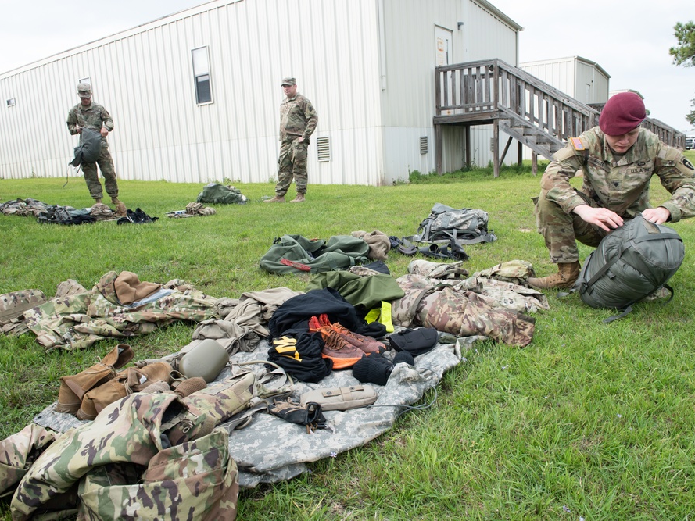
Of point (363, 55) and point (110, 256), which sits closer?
point (110, 256)

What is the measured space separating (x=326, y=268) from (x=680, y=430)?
309cm

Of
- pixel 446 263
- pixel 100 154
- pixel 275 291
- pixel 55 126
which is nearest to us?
pixel 275 291

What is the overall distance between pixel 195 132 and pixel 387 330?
44.3 ft

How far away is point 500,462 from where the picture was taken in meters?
1.97

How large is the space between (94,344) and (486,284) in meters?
2.67

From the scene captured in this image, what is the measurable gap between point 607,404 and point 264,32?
41.8ft

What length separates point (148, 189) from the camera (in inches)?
518

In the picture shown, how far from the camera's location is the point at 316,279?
3794 mm

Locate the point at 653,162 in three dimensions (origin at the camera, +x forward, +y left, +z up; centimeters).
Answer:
(358, -213, 68)

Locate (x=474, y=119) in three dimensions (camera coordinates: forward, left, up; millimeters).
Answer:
(13069, -3205, 3557)

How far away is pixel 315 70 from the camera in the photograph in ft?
40.3

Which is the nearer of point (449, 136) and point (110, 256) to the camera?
point (110, 256)

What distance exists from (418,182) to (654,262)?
32.2ft

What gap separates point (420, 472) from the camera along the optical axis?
1.93m

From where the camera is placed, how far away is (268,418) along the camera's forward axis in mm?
2285

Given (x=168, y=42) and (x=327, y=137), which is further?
(x=168, y=42)

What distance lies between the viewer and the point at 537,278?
4091mm

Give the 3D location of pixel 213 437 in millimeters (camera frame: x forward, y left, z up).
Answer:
(1717, 436, -574)

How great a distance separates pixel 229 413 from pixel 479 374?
1219 millimetres

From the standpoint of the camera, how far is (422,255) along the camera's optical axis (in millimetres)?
5143

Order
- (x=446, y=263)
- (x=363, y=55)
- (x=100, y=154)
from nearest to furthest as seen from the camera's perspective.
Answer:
(x=446, y=263), (x=100, y=154), (x=363, y=55)

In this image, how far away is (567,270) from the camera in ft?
12.8
